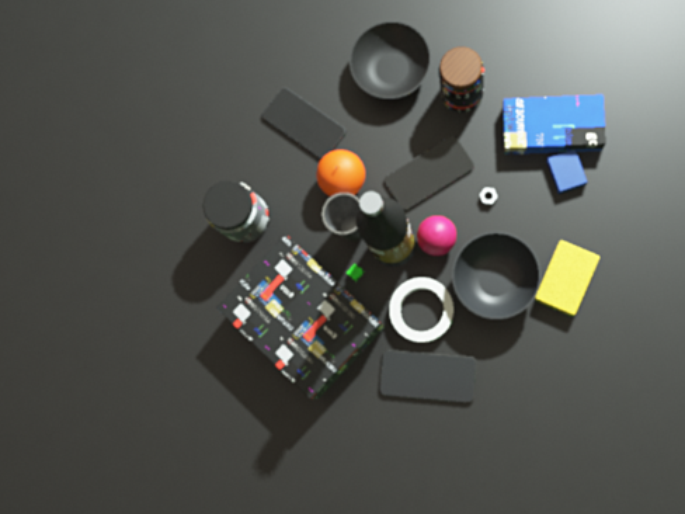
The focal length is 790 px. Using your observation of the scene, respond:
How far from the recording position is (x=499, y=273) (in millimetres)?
1322

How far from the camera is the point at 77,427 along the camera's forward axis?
1.40 m

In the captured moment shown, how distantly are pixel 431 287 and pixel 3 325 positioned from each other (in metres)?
0.76

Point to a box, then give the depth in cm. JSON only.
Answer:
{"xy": [566, 172], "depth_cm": 131.5}

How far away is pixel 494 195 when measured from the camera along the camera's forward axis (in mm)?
1337

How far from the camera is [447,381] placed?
1.30 metres

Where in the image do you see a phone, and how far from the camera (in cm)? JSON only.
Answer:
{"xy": [428, 377], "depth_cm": 130.7}

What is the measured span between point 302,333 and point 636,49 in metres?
0.76

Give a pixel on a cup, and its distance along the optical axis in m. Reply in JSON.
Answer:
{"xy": [343, 215], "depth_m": 1.369}

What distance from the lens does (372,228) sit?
114.4 cm

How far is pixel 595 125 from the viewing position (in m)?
1.30

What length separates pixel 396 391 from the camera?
1312 millimetres

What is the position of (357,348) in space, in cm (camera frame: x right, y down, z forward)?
(2.5, 14.9, 128.0)

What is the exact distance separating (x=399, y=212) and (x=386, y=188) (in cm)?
22.7

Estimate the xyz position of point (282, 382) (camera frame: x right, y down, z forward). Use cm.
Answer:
(-10.0, 21.4, 135.5)

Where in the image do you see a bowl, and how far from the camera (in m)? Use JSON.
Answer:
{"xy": [496, 275], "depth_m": 1.322}

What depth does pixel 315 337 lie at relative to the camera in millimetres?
1286

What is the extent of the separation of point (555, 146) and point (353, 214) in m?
0.36
